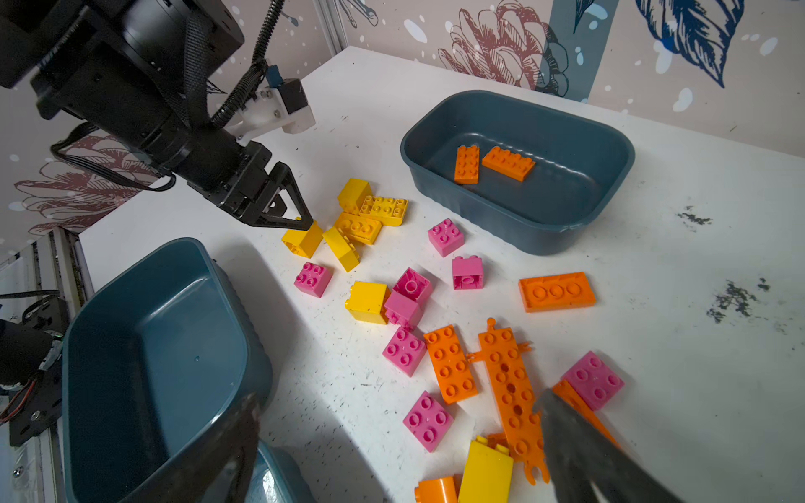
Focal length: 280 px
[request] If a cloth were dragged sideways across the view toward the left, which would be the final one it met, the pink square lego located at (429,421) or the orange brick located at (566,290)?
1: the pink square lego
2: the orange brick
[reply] 1
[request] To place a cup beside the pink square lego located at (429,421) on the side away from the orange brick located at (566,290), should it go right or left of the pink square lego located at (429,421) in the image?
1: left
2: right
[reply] 1
